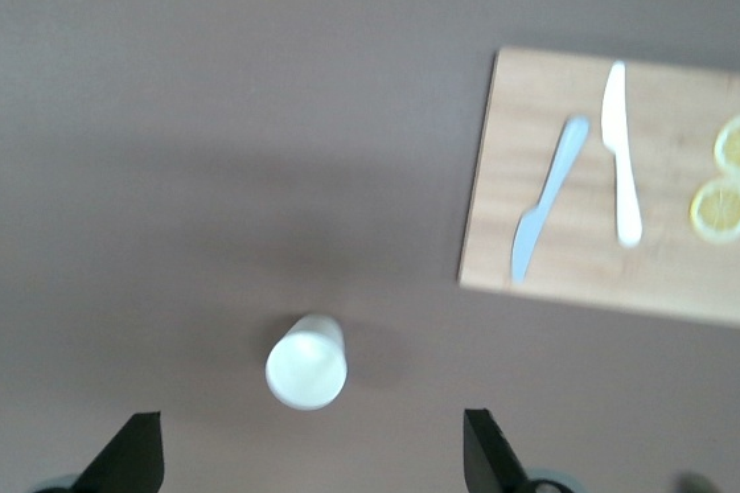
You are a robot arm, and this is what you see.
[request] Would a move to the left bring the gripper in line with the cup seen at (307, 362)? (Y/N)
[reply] Y
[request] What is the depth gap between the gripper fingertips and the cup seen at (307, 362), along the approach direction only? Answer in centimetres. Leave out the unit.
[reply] 32.0
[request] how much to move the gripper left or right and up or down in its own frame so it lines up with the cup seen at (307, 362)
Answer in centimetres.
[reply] left 2.4; down 10.4
